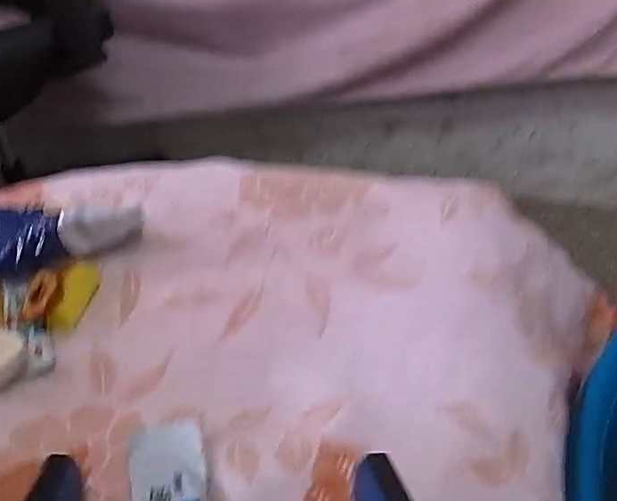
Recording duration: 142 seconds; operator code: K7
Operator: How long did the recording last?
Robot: The recording lasted 142 seconds.
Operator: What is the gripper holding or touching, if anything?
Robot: Nothing, as far as can be seen
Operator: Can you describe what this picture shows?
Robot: A gripper's two dark tips are over a surface covered with a pink floral cloth, with a small white packet between them, a cluster of colourful items on the left and a blue object at the right edge.
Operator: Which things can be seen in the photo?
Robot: Floral cloth, small white packet, blue package, yellow item, orange ring-like item, blue tub-like object, pink fabric, gripper tips
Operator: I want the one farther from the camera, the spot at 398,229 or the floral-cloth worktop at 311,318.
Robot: The spot at 398,229.
